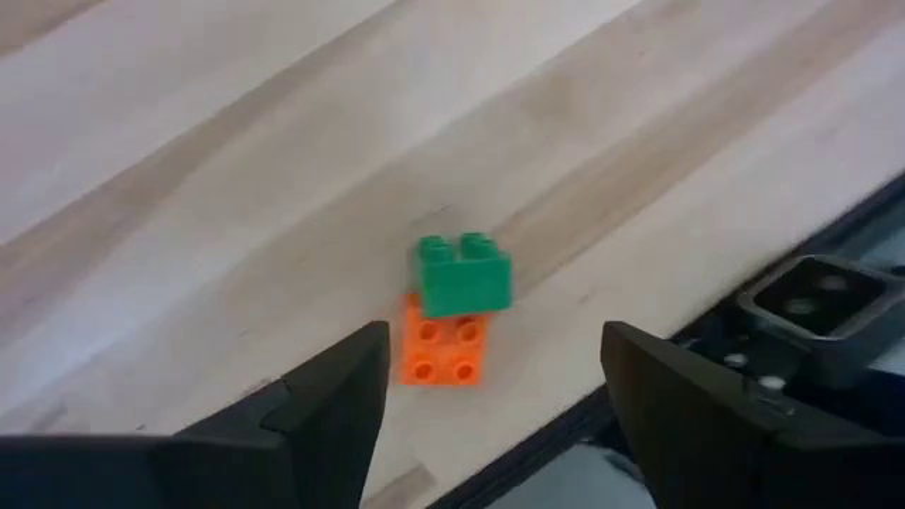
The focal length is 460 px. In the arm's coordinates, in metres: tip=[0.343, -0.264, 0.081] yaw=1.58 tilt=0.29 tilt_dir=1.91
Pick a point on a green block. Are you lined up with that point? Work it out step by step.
Green block: at (467, 273)
Spot straight below the gripper: (445, 278)
Gap right in the picture ≈ 0.008 m
Gap up in the picture ≈ 0.002 m
Picture right, in the arm's axes = (cos(yaw), sin(yaw)) = (cos(1.58), sin(1.58)) = (-0.009, 1.000)
Picture up, in the arm's axes = (-sin(yaw), cos(yaw)) = (-1.000, -0.009)
Move = gap right * picture right + gap up * picture up = 0.008 * (-0.009, 1.000) + 0.002 * (-1.000, -0.009) = (-0.002, 0.008) m
New position = tip + move = (0.343, -0.264) + (-0.002, 0.008) = (0.341, -0.256) m
Length of the move = sqrt((-0.002)^2 + 0.008^2) = 0.008 m
Lined up (within 0.02 m)? 0.008 < 0.02, so yes
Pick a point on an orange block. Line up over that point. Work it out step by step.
Orange block: at (444, 341)
Spot straight below the gripper: (445, 278)
Gap right in the picture ≈ 0.001 m
Gap up in the picture ≈ -0.026 m
Picture right, in the arm's axes = (cos(yaw), sin(yaw)) = (cos(1.58), sin(1.58)) = (-0.009, 1.000)
Picture up, in the arm's axes = (-sin(yaw), cos(yaw)) = (-1.000, -0.009)
Move = gap right * picture right + gap up * picture up = 0.001 * (-0.009, 1.000) + (-0.026) * (-1.000, -0.009) = (0.026, 0.001) m
New position = tip + move = (0.343, -0.264) + (0.026, 0.001) = (0.369, -0.263) m
Length of the move = sqrt(0.026^2 + 0.001^2) = 0.026 m
Already lined up (within 0.02 m)? 0.026 >= 0.02, so no
